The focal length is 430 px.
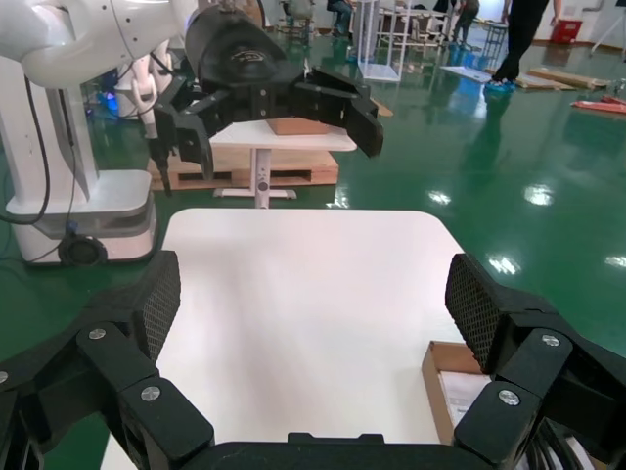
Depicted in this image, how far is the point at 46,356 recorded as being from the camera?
0.297 ft

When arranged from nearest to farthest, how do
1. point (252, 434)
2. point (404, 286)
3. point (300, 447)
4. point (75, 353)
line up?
1. point (300, 447)
2. point (75, 353)
3. point (252, 434)
4. point (404, 286)

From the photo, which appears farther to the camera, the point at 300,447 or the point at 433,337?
the point at 433,337

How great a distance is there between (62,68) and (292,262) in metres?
0.450

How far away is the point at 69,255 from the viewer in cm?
170.7

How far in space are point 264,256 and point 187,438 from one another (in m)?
0.662

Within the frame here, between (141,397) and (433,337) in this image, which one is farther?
(433,337)

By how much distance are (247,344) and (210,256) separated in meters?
0.218

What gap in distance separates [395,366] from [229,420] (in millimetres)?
213

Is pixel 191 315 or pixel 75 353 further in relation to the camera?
pixel 191 315

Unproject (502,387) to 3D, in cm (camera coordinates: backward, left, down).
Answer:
(-8.5, -3.7, 3.0)

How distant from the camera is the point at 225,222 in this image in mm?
818

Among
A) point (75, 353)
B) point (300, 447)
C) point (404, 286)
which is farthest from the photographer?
point (404, 286)

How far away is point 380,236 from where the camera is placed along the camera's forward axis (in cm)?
78.2

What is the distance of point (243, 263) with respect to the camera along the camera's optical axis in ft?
2.321

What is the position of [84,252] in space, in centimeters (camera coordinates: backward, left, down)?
(-172.1, 95.3, 7.1)

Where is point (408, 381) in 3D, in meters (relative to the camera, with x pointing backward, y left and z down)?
(-0.519, -0.114, 0.177)

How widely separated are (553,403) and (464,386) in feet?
1.484

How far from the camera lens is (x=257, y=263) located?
708mm

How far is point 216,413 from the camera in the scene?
1.550 ft

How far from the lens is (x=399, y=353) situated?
0.554m

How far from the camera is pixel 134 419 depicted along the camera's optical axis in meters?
0.076

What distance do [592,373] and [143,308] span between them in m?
0.108
